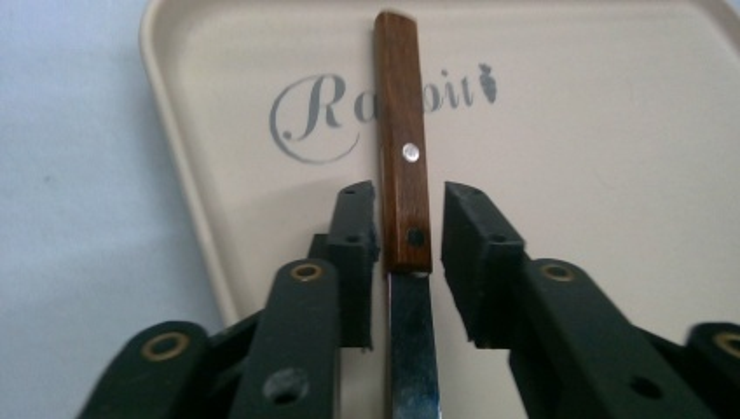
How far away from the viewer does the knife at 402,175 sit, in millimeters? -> 107 millimeters
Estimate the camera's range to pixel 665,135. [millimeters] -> 196 millimeters
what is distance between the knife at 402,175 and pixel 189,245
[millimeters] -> 60 millimeters
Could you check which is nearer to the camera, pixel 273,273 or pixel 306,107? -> Pixel 273,273
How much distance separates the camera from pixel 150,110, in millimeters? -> 107 millimeters
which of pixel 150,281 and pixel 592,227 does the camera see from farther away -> Pixel 592,227
